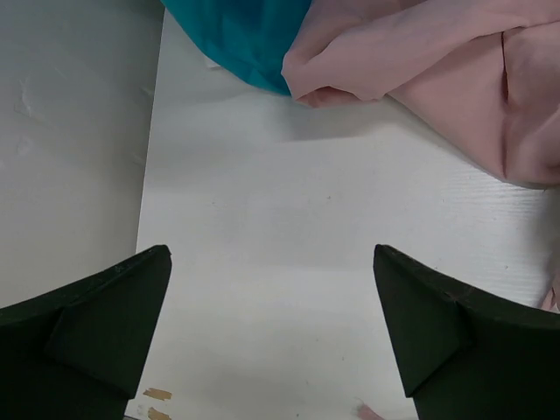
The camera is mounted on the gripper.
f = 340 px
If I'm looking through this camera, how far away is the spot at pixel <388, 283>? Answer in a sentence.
Its depth is about 5.1 in.

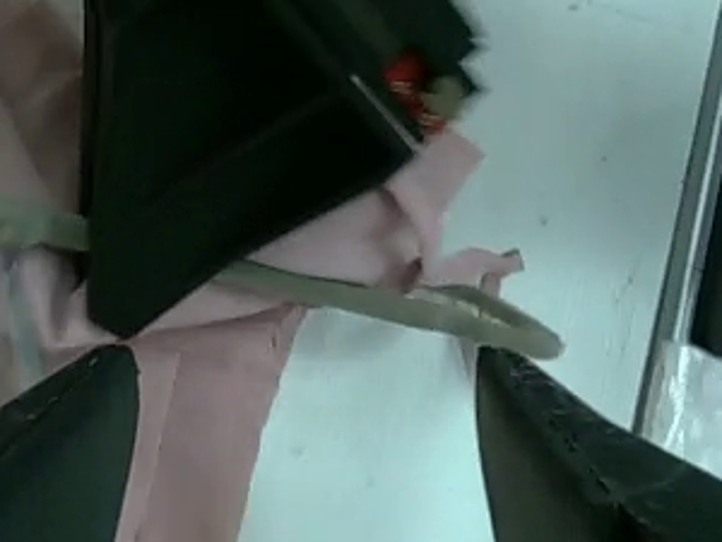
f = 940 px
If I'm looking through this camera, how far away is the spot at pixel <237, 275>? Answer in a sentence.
Its depth is about 9.2 in.

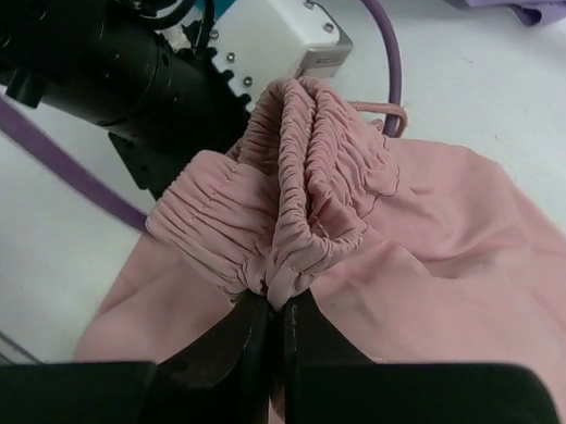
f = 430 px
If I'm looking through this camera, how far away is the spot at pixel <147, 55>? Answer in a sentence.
Its depth is about 7.3 in.

